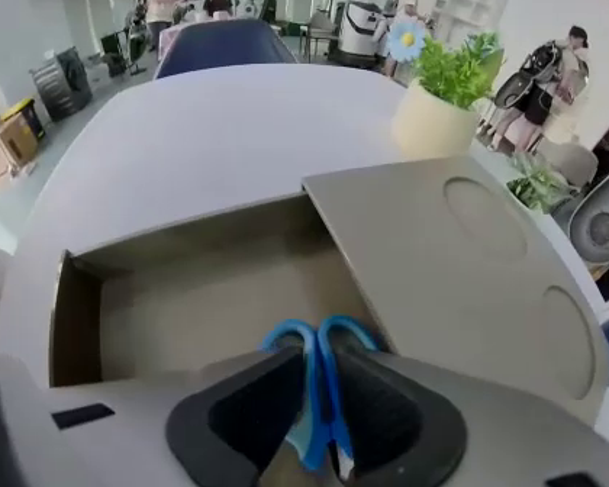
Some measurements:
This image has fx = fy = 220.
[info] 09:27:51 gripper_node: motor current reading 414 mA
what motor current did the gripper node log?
414 mA
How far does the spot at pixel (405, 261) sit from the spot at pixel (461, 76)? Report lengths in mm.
218 mm
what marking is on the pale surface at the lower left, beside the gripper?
a small black strip
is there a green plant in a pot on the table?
yes, there's a leafy green plant in a cream pot.
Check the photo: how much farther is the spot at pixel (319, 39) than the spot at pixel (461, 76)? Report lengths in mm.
2596 mm
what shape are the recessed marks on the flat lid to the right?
they're rounded, like circles or ovals.
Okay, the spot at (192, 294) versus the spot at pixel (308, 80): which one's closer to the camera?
the spot at (192, 294)
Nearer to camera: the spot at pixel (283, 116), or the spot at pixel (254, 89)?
the spot at pixel (283, 116)
